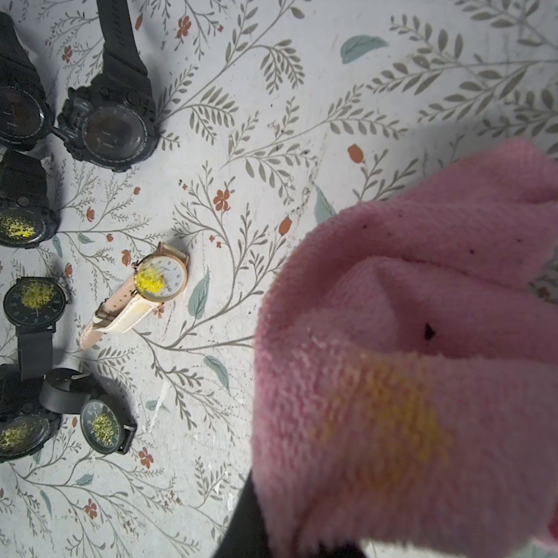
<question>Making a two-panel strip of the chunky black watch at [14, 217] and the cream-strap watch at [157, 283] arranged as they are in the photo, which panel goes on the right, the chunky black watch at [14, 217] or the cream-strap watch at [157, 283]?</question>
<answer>the cream-strap watch</answer>
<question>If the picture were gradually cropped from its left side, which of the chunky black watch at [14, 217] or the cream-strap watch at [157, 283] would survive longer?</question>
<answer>the cream-strap watch</answer>
